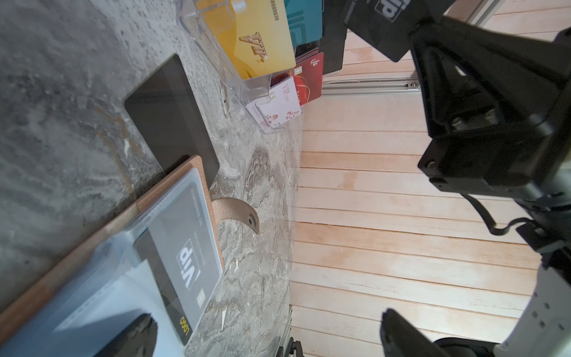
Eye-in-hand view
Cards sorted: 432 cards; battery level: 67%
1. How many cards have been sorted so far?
432 cards have been sorted so far.
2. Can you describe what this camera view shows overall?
The view looks across a grey marble-patterned surface with several cards on and above it, some of them in a clear holder. A brown-edged item with a clear window showing a card lies on the surface, and black gripper parts show at the edges. Pale wooden planks fill much of the right side.
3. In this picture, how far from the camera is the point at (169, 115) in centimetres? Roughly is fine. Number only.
13
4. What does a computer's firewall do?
A firewall monitors network traffic and blocks connections that its rules don't allow.
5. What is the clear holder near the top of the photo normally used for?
A clear holder like that is normally used to keep cards together and upright.
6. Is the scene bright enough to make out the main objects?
Yes, the scene is lit well enough to make out the main objects.
